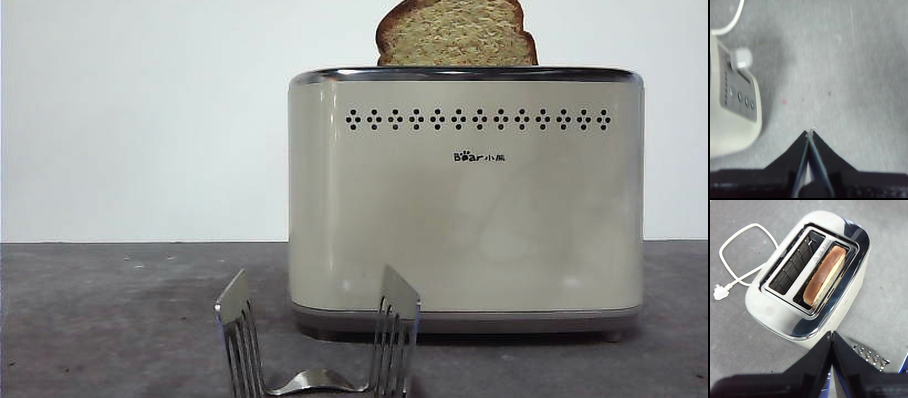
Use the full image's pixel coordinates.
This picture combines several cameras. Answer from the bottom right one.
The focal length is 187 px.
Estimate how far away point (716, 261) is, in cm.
56.8
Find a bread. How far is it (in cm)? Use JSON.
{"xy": [824, 276], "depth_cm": 27.6}
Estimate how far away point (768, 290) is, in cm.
32.5
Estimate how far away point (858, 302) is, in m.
0.499
